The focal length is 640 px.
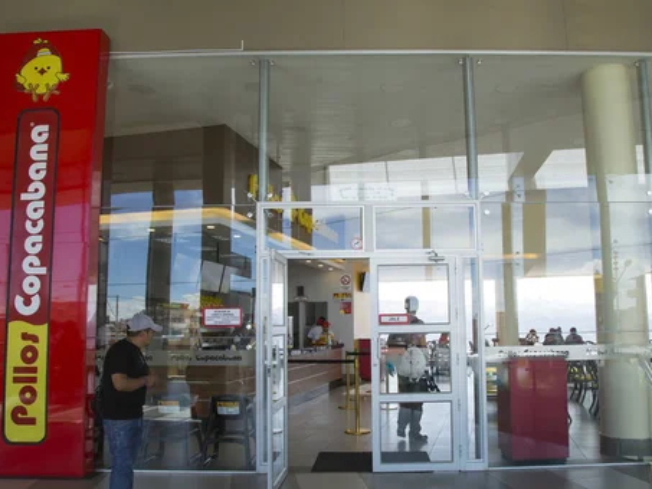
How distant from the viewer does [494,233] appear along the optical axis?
6.32m

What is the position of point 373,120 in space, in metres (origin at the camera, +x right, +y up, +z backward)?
(0.56, 1.46, -7.51)

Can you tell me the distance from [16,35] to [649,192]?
6487 millimetres

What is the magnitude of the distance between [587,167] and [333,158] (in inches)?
105

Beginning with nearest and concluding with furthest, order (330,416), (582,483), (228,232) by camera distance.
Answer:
(582,483) < (228,232) < (330,416)

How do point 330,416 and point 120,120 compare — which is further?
point 330,416

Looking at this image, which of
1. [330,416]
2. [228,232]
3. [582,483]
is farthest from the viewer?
[330,416]

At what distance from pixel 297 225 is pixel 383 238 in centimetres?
85

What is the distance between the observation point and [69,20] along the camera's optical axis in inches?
253

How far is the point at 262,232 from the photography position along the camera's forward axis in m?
6.22

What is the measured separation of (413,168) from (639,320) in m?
2.72

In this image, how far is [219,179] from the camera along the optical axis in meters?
6.70

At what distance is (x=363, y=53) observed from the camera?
639 cm

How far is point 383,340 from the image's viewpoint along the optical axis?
19.5ft

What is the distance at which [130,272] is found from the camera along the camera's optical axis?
251 inches

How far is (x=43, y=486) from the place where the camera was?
544cm

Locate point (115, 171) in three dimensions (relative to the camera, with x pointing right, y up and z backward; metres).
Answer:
(-2.15, 0.74, -6.65)

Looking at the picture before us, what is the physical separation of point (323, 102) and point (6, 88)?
10.5 ft

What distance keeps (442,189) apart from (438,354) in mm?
1701

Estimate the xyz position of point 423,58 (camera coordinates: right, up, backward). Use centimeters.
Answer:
(99, 188, -647)

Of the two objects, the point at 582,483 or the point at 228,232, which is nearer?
the point at 582,483

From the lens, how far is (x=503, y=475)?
18.6 feet
